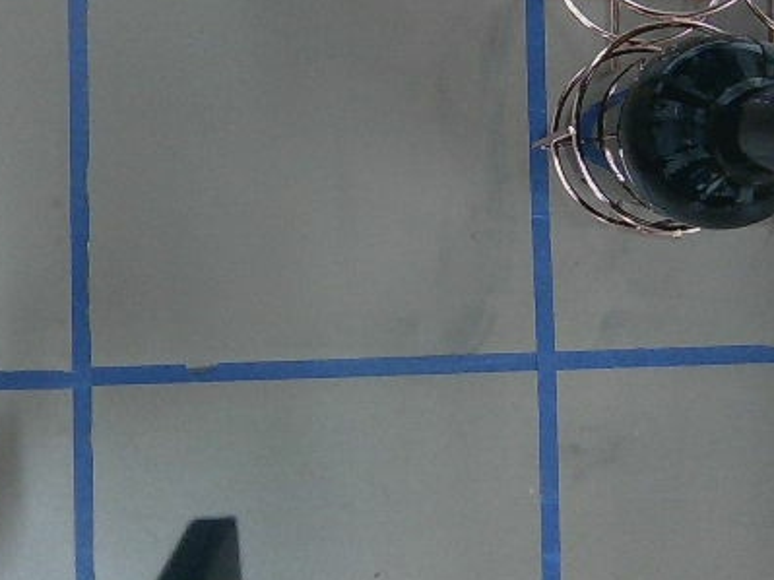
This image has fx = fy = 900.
Relative to the gripper, how far over to the left or right is the wine bottle at (718, 130) (centimetres)? Return JSON. Positive means right.
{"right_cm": 7.6}
Along the approach vector, what's the offset from the TCP to the wine bottle at (718, 130) (centimetres)? Return JSON.
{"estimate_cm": 13.4}
Homework: in the wrist camera image, how far above or below the gripper axis is the wine bottle at (718, 130) (centimetres)? Return JSON. Use signs: + is down.
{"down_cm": -6.9}
